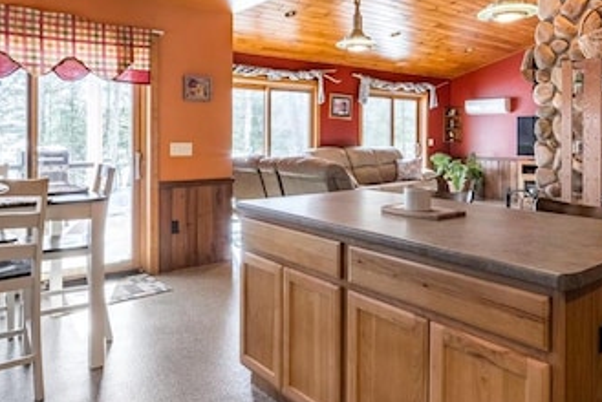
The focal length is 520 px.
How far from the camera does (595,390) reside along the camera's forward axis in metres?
1.44

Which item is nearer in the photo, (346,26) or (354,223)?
(354,223)

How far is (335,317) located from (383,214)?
433mm

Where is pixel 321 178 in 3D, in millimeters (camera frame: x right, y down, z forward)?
(200, -248, 5048)

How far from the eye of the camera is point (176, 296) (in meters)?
3.89

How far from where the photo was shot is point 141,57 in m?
4.14

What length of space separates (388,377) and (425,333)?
262 millimetres

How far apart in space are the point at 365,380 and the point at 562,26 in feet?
11.5

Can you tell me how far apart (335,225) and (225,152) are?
3059 millimetres

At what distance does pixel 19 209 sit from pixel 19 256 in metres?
0.22

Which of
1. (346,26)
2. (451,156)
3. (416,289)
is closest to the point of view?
(416,289)

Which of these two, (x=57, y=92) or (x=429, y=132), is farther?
(x=429, y=132)

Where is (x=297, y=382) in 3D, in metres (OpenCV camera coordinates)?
(-0.01, 0.71, 2.22)

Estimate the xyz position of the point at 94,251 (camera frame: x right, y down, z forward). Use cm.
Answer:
(-109, 25, 281)

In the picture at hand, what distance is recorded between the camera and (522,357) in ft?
4.57

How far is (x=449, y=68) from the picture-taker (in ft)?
30.6

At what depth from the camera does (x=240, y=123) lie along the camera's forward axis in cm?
754

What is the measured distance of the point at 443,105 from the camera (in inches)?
395

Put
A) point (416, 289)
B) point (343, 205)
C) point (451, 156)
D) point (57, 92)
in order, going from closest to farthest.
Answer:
1. point (416, 289)
2. point (343, 205)
3. point (57, 92)
4. point (451, 156)

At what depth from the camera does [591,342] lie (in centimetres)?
140

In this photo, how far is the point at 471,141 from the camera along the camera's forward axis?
9828mm

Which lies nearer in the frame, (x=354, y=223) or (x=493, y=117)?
(x=354, y=223)

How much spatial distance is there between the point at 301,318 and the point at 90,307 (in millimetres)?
1258
